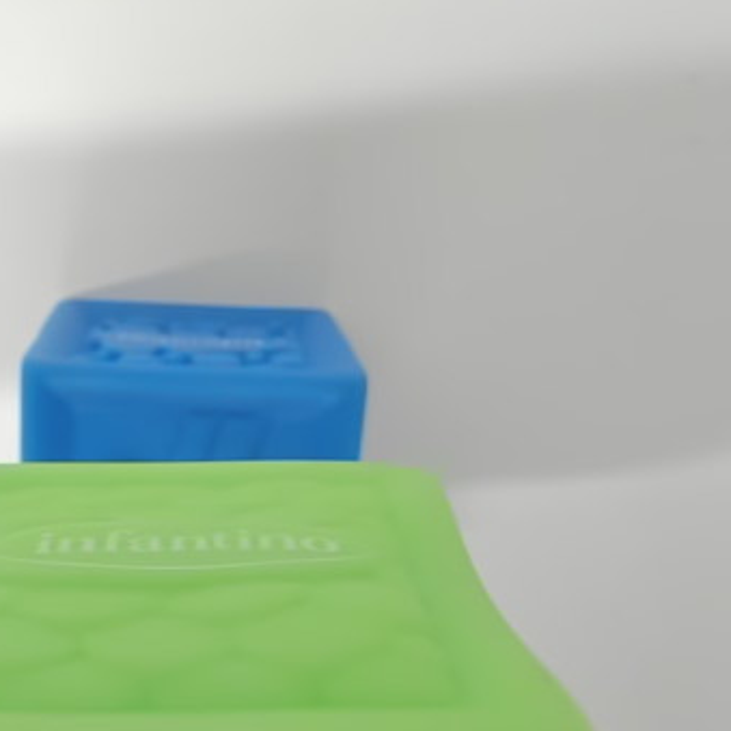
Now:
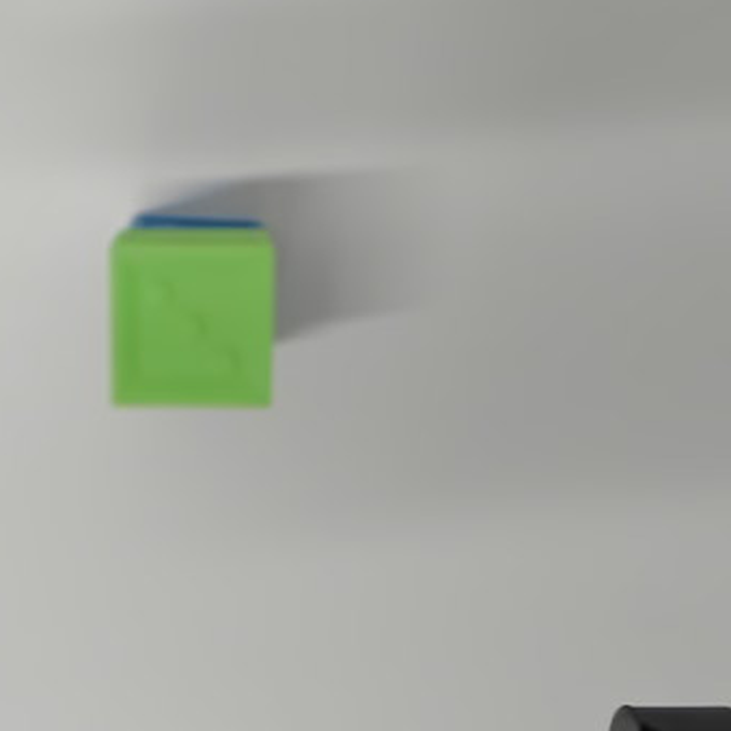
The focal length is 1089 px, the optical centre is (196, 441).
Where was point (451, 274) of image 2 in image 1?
[726, 416]
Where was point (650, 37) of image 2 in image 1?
out of view
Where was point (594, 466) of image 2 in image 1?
out of view
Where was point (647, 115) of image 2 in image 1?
out of view
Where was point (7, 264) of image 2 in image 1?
out of view
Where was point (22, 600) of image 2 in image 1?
out of view
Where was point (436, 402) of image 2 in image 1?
[679, 661]
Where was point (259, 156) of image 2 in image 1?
[329, 174]
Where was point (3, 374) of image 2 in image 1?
out of view
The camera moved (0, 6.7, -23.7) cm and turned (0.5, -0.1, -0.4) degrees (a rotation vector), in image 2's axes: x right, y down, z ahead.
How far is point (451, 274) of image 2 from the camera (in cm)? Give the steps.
Same point in image 1: (726, 416)
Lens distortion: small
With the camera's turn undone = (726, 416) rotated by (-0.5, 0.1, 0.4) degrees = (728, 429)
Parallax in x = 728 - 451 = 277 px
Pixels from centre = 728 - 196 = 532 px
Depth = (focal length * move right - pixels from centre * move ahead) / parallax = (1089 * 0 - 532 * (-23.7)) / 277 = (0 - (-12608.4)) / 277 = 12608.4 / 277 = 45.5 cm
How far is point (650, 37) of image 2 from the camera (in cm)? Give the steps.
Same point in image 1: out of view, so can't triangulate
Estimated depth ≈ 43.1 cm
